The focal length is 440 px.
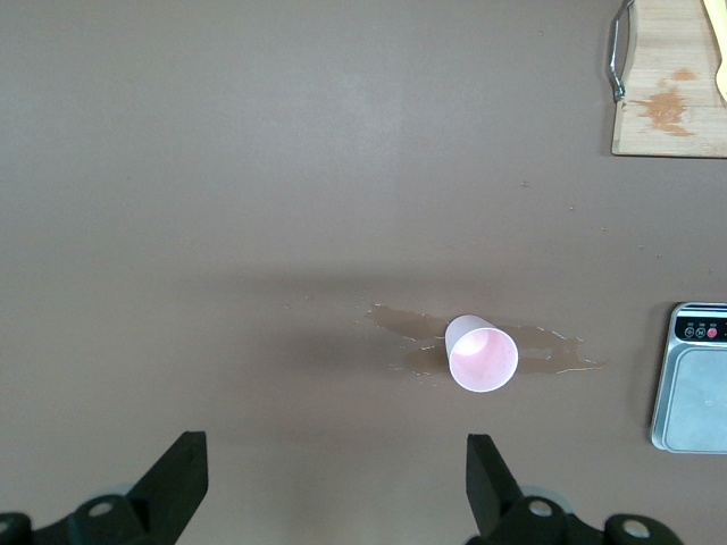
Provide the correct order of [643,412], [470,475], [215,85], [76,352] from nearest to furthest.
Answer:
[470,475] < [215,85] < [76,352] < [643,412]

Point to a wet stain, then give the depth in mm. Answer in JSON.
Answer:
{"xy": [409, 329], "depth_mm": 562}

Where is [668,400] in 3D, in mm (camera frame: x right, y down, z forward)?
(387, 158, 560)

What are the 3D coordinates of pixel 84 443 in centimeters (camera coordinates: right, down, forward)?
(-37.8, 22.2, 58.3)

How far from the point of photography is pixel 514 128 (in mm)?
514

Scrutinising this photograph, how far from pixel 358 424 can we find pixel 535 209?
0.36 m

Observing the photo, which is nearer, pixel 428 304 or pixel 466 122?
pixel 466 122

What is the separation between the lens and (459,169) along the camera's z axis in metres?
0.52

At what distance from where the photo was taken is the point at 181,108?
19.66 inches

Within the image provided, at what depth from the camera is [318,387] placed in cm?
57.5

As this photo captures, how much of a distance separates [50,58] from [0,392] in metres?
0.42

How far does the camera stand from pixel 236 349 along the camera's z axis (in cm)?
56.1

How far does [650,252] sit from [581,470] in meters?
0.31

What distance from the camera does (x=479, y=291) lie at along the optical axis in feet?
1.82

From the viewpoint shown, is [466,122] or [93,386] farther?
[93,386]

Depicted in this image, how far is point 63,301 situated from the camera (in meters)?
0.54

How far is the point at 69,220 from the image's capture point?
1.714ft

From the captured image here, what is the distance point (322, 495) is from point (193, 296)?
0.33 meters
